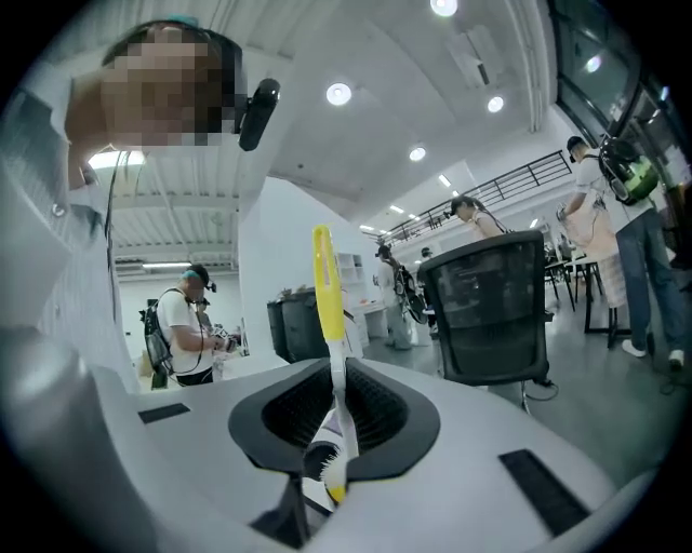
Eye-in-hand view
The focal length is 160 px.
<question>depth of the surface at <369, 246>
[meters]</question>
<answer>4.108</answer>
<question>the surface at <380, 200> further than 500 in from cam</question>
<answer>No</answer>
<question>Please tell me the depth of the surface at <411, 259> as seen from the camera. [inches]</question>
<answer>215.4</answer>
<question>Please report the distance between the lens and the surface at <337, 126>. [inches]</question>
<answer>133.2</answer>
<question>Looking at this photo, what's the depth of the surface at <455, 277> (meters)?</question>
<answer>0.540</answer>
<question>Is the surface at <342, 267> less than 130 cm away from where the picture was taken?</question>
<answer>No</answer>
